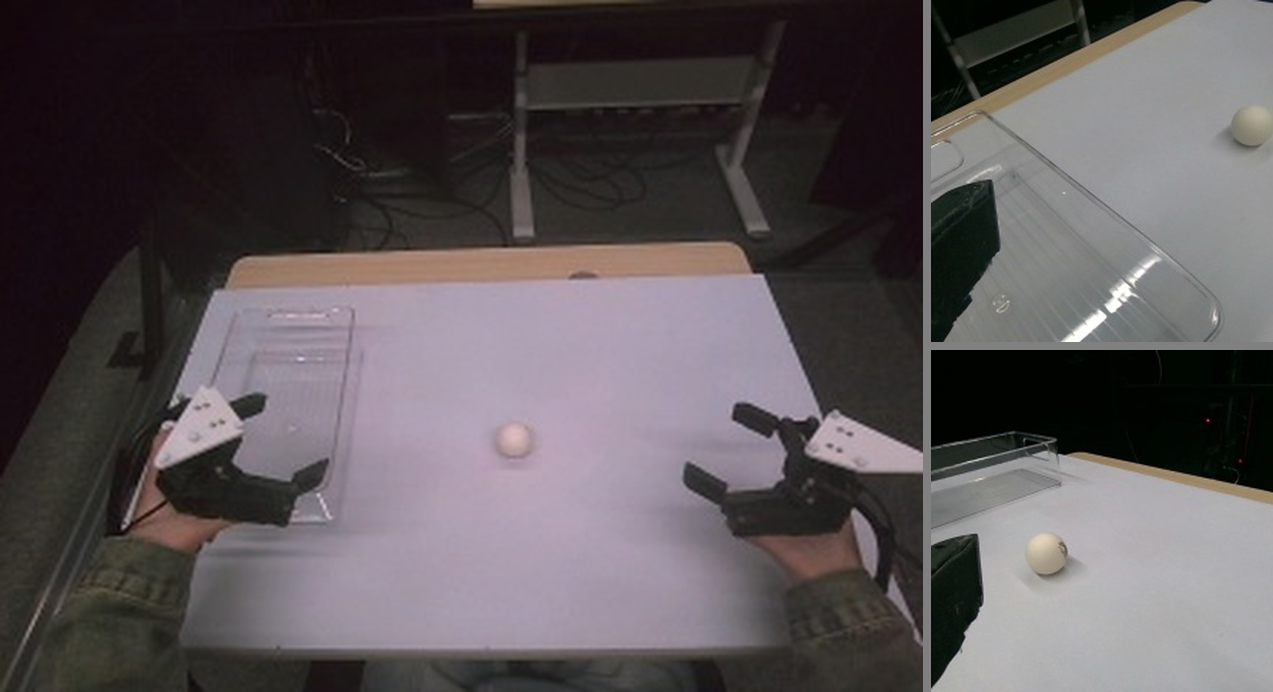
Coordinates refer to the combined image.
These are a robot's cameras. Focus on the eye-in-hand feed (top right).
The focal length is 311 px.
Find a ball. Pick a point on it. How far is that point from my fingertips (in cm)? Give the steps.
Where the fingertips would meet: pixel (1148, 191), depth ≈ 11.4 cm
Ball: pixel (1250, 127), depth ≈ 29.2 cm
Ahead = object depth − fingertip depth = 29.2 − 11.4 = 17.8 cm
Right of the fingertips ≈ 11.2 cm
Down from the fingertips ≈ -4.9 cm
Straight-line distance = √(ahead² + right² + down²) = √(17.8² + 11.2² + (-4.9)²) = 21.6 cm
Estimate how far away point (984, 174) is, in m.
0.335
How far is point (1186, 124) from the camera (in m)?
0.356
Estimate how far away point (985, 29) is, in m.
1.562
